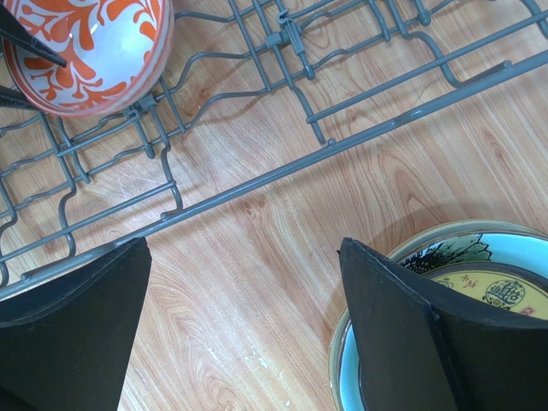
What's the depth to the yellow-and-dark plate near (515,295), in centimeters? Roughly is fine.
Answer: About 25 centimeters
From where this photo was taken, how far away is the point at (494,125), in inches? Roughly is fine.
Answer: About 11 inches
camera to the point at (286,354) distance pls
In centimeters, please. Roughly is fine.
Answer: About 29 centimeters
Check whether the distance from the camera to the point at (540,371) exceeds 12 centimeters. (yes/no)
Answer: No
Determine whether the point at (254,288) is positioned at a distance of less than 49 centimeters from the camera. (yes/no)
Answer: Yes
